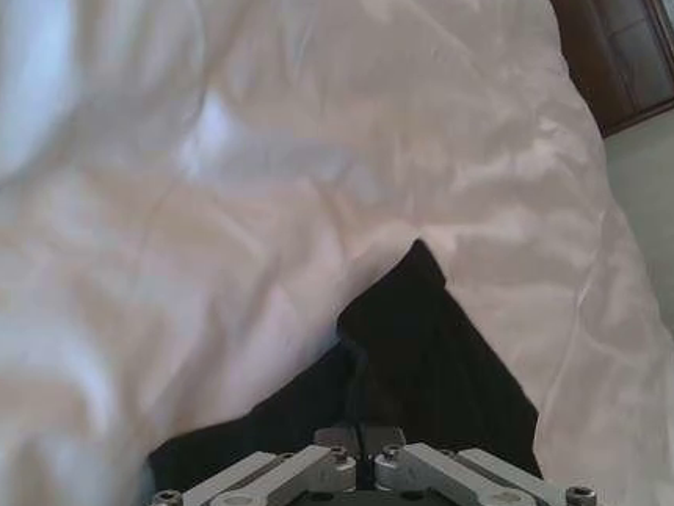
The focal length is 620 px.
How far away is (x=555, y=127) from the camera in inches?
41.91

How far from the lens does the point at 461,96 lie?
62.6 centimetres

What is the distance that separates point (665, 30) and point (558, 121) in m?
1.92

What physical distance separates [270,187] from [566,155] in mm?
795

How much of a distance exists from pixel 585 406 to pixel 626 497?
12.0 centimetres

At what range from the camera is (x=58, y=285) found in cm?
20.6

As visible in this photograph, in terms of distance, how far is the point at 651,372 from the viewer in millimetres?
1035

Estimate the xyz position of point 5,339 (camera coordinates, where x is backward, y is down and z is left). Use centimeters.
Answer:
(-18.4, 2.6, 10.1)

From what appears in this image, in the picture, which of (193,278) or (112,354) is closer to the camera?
(112,354)

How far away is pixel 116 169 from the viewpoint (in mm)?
250

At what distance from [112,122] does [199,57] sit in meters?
0.05

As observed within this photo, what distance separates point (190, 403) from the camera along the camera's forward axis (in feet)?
0.75

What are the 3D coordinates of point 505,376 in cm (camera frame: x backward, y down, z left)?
(-41.0, 8.3, -11.2)

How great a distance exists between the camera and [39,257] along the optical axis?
0.21 m

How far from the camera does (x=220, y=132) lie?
0.960 ft

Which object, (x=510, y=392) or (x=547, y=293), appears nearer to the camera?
(x=510, y=392)

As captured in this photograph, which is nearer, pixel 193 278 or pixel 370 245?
pixel 193 278

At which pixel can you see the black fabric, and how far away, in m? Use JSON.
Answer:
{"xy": [428, 353], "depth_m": 0.364}
